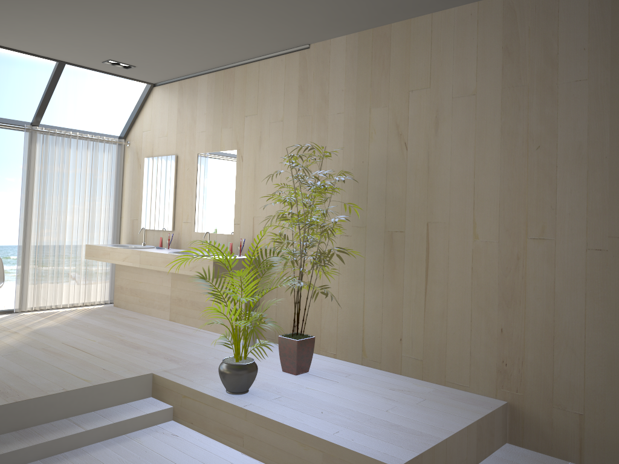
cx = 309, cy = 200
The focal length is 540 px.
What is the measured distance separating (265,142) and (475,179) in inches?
85.9

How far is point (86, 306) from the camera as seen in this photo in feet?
21.6

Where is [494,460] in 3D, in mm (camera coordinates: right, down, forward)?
(1123, 1578, 3245)

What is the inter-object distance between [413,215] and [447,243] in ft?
1.14

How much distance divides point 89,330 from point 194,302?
41.0 inches

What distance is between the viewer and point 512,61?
3630 mm

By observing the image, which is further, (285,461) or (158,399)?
(158,399)

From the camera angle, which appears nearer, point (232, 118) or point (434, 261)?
point (434, 261)

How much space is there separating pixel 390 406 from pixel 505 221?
1.43 metres

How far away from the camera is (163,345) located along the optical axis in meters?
4.71

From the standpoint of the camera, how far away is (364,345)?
14.1 feet

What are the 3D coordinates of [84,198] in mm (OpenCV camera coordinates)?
(-2703, -17, 6440)

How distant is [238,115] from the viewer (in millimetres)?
5483

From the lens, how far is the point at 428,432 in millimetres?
2948

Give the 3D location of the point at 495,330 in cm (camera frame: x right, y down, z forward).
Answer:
(125, 88, 361)

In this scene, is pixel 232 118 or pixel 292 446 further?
pixel 232 118

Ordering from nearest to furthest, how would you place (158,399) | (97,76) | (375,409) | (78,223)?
(375,409)
(158,399)
(78,223)
(97,76)

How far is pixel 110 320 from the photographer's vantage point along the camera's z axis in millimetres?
5759

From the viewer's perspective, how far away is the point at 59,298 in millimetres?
6241

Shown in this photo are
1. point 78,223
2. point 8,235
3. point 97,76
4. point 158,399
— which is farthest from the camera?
point 97,76

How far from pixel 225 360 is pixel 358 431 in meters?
1.02

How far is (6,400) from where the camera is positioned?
3.21 metres

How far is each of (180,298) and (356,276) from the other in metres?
2.27
